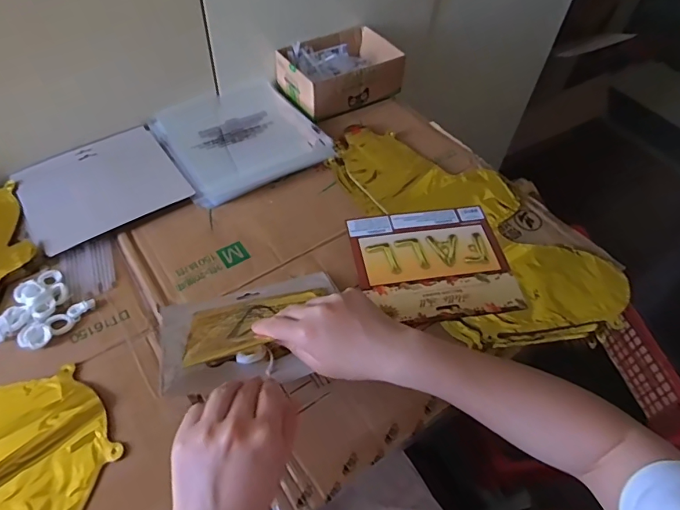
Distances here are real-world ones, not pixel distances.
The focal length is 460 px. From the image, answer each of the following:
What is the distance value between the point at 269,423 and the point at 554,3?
1292 mm

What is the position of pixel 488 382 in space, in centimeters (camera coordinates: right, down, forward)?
(12.1, 10.4, 38.2)

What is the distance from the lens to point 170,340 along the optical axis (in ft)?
1.66

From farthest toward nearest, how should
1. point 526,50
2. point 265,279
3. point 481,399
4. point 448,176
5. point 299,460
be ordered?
point 526,50 > point 448,176 > point 265,279 > point 299,460 > point 481,399

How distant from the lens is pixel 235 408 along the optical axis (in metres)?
0.33

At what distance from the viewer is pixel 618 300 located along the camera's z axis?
0.59 metres

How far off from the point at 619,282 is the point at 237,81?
67.6 cm

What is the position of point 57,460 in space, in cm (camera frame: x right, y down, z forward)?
(-26.4, 19.1, 42.4)

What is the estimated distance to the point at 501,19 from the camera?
120.5cm

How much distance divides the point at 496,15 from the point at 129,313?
1.16 meters

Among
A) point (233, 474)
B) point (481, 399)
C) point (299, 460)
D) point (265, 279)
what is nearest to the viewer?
point (233, 474)

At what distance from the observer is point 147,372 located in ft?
1.58

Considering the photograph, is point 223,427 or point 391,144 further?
point 391,144

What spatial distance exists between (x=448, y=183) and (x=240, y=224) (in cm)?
30.4

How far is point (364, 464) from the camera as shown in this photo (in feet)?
1.50

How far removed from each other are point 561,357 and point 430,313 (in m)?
0.43

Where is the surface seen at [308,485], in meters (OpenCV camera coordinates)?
(-0.030, 0.218, 0.438)

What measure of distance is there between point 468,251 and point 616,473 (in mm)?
295

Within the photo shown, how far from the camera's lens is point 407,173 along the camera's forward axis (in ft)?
2.26

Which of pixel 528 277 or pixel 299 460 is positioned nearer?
pixel 299 460

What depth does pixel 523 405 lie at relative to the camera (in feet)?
1.25

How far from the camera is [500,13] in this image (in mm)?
1192

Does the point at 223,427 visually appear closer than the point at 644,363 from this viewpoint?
Yes
